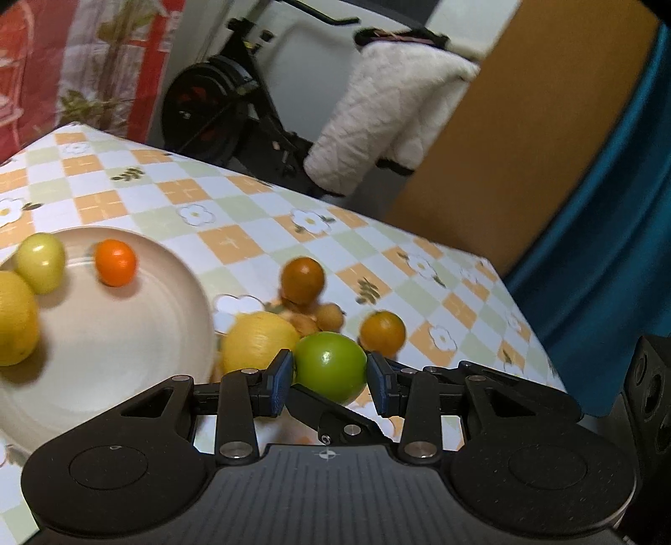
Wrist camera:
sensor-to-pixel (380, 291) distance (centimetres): 37
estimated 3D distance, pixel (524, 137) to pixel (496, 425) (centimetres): 66
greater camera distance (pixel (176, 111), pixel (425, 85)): pixel (176, 111)
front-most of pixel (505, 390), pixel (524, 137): pixel (505, 390)
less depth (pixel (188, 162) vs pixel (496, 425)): pixel (496, 425)
